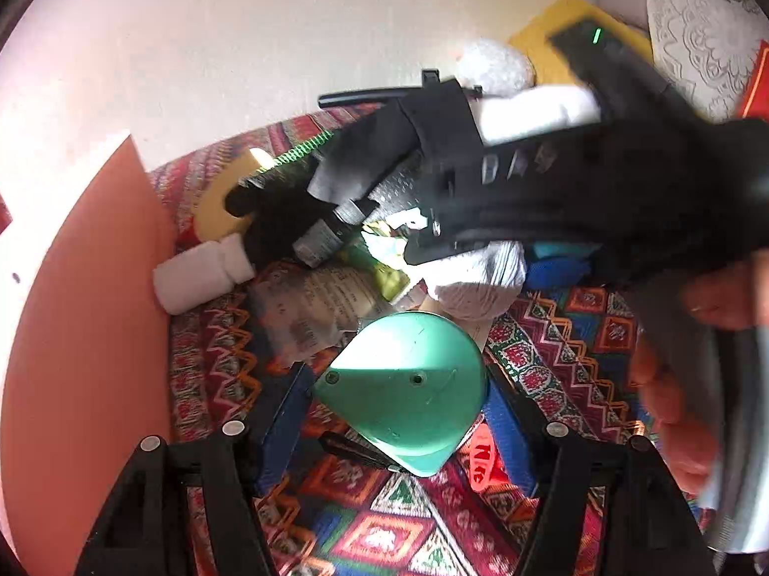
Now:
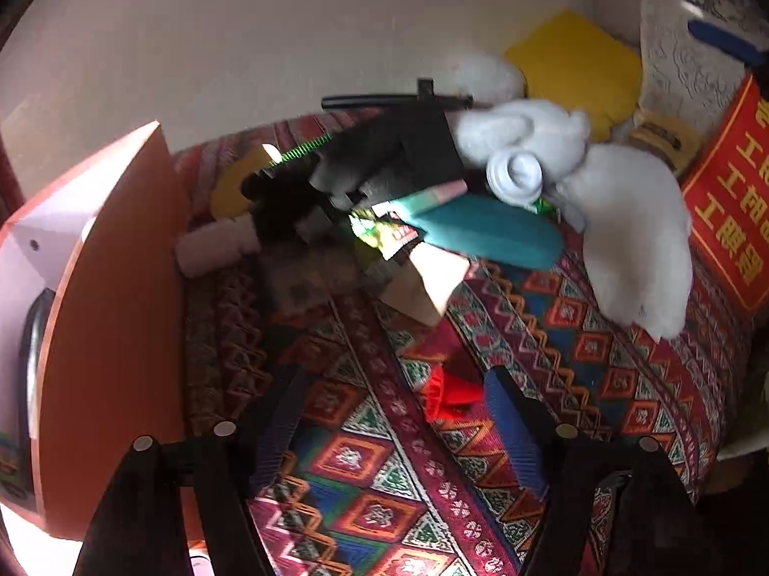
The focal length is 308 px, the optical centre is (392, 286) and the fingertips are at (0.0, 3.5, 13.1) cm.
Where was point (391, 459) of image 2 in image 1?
[432, 538]
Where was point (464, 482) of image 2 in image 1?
[516, 551]
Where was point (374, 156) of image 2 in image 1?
[385, 154]
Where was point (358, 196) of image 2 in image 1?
[369, 204]
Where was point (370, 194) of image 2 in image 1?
[382, 201]
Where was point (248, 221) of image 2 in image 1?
[238, 243]
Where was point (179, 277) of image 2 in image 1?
[161, 312]
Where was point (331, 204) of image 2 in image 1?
[336, 216]
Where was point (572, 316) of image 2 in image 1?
[623, 337]
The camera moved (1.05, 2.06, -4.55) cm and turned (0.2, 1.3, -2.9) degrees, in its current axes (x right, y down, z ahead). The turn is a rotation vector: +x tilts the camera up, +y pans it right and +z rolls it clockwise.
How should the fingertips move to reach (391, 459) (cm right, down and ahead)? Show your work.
Same point in image 1: (432, 538)
Lens distortion: too large to triangulate
Estimated depth ≈ 15.2 cm
Right of the camera ≈ -0.1 cm
Down from the camera ≈ 9.6 cm
From the fingertips = (right, down, depth) − fingertips = (-0.1, 9.6, 15.2) − (0.0, 3.5, 13.1) = (-0.1, 6.1, 2.1) cm
Would closing now pinch that exact spot? no
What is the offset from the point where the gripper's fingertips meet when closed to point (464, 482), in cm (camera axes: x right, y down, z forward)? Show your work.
Same point in image 1: (516, 551)
Lens distortion: too large to triangulate
Estimated depth ≈ 14.3 cm
Right of the camera ≈ 4.0 cm
Down from the camera ≈ 10.9 cm
From the fingertips = (right, down, depth) − fingertips = (4.0, 10.9, 14.3) − (0.0, 3.5, 13.1) = (4.0, 7.4, 1.2) cm
Would closing now pinch that exact spot? no
